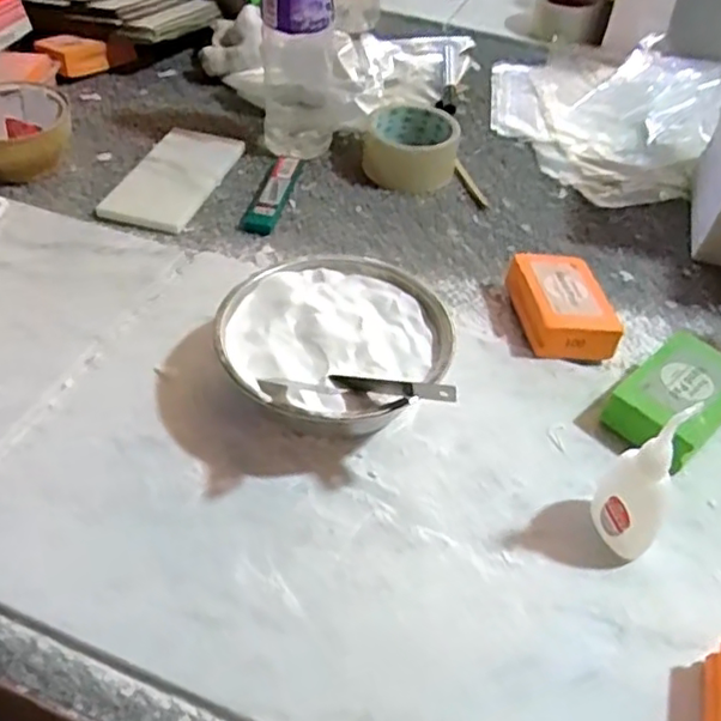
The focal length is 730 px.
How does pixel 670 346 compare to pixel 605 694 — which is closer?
pixel 605 694

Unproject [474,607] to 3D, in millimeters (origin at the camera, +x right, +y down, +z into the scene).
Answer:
(61, 131, 387)

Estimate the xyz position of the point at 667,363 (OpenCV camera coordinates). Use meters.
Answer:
(0.205, 0.002, 0.486)

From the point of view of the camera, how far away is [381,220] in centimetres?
65.0

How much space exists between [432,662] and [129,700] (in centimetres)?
14.9

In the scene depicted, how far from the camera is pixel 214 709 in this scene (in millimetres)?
351

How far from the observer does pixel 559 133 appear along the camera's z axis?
2.546ft

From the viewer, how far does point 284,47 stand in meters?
0.72

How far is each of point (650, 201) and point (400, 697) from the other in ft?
1.78

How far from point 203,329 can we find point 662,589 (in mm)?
336

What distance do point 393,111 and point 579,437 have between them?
0.39 metres

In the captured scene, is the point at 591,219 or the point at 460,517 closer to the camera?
the point at 460,517

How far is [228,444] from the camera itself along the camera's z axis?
1.488 ft

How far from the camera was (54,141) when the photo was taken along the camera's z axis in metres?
0.62

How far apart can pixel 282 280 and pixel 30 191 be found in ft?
0.99

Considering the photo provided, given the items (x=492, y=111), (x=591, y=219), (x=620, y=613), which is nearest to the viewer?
(x=620, y=613)

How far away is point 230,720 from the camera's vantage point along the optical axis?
34.9 cm

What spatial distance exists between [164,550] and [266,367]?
12.0 cm

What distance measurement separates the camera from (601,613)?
1.286 ft

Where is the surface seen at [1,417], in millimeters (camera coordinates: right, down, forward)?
(-223, 35, 455)

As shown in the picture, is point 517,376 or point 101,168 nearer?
point 517,376

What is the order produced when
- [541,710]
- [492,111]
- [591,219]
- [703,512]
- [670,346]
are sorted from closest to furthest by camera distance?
1. [541,710]
2. [703,512]
3. [670,346]
4. [591,219]
5. [492,111]

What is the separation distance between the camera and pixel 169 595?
0.38m
